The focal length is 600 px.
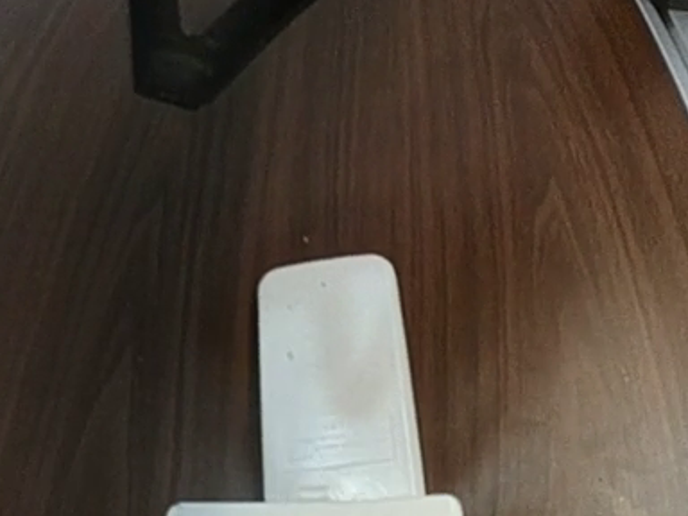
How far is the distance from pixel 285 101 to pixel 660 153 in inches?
7.62

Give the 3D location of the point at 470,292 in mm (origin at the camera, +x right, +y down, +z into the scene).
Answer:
(51, 13, 239)

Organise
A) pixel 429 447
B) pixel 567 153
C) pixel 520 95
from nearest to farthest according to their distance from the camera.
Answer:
pixel 429 447 → pixel 567 153 → pixel 520 95

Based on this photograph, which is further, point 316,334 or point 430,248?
point 430,248

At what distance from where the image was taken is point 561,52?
31.4cm

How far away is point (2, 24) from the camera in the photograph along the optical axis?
0.451 metres

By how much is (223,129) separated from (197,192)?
1.71 inches

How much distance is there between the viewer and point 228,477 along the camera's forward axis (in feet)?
0.687

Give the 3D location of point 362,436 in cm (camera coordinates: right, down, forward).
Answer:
(0.7, 5.9, 19.4)

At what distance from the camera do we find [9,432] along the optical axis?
23.1 cm

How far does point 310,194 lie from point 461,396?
0.118 metres

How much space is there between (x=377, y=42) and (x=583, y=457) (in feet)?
0.818

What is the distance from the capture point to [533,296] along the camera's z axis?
0.234m

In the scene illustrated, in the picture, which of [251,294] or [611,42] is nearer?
[251,294]

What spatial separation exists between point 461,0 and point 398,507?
0.336 metres

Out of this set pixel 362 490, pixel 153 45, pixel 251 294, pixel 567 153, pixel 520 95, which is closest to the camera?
pixel 153 45

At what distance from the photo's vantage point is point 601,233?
246mm

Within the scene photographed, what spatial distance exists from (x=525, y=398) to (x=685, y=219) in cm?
11.7

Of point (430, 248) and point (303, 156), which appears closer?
point (430, 248)

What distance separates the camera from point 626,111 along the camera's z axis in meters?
0.284

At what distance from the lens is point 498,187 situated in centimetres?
26.7

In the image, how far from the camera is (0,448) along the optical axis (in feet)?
0.747

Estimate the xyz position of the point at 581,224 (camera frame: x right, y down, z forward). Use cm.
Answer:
(10.3, -1.6, 25.0)
